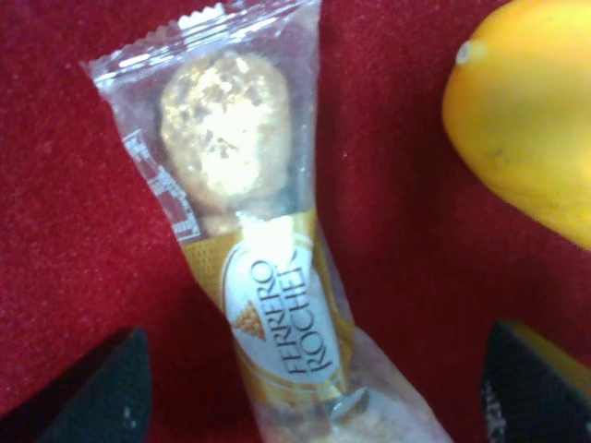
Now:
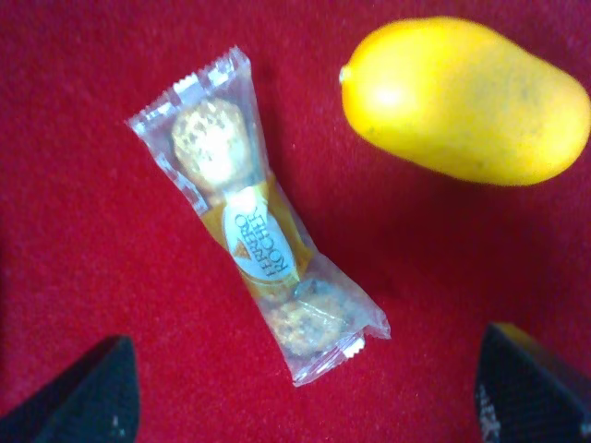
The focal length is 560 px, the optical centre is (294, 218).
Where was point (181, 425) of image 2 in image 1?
out of view
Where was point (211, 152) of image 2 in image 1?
[227, 143]
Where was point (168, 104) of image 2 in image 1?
[164, 49]
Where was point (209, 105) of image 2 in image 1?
[238, 62]
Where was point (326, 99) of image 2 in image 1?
[405, 94]
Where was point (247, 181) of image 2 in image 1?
[282, 202]
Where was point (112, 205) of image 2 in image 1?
[33, 201]
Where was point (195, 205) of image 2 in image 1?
[177, 225]
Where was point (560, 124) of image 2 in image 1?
out of view
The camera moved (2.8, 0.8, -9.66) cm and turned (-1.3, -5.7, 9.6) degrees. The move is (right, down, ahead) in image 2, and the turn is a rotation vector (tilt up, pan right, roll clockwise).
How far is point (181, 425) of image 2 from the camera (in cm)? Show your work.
Same point in image 1: out of view, so can't triangulate
Depth: about 25.6 cm
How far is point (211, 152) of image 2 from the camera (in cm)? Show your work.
Same point in image 1: (227, 143)
Lens distortion: small
Without the rotation = (227, 143) rotated by (1.3, 5.7, -9.6) degrees = (270, 138)
Disparity in x = 270 - 211 = 59 px
Pixels from centre = 270 - 294 = -24 px
Depth = (focal length * move right - pixels from centre * move ahead) / disparity = (560 * 2.8 - (-24) * (-9.66)) / 59 = (1568 - 231.84) / 59 = 1336.16 / 59 = 22.6 cm
